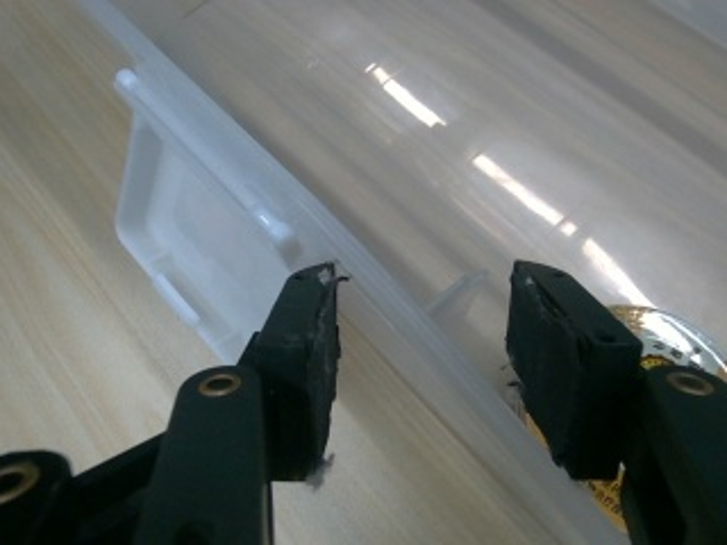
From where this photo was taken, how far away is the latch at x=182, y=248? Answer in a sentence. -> The distance between the lens and the latch at x=182, y=248 is 209 mm.
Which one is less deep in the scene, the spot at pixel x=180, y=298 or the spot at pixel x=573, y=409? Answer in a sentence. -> Of the spot at pixel x=180, y=298 and the spot at pixel x=573, y=409, nearest the camera position is the spot at pixel x=573, y=409.
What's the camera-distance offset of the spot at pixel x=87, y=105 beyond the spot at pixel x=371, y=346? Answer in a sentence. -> With the spot at pixel x=371, y=346 set to zero depth, the spot at pixel x=87, y=105 sits at 52 mm.
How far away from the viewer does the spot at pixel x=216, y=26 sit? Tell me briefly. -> The spot at pixel x=216, y=26 sits 250 mm from the camera.
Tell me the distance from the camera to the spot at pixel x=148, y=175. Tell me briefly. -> The depth of the spot at pixel x=148, y=175 is 218 mm.
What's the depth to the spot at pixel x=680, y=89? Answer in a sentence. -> The spot at pixel x=680, y=89 lies at roughly 213 mm from the camera.
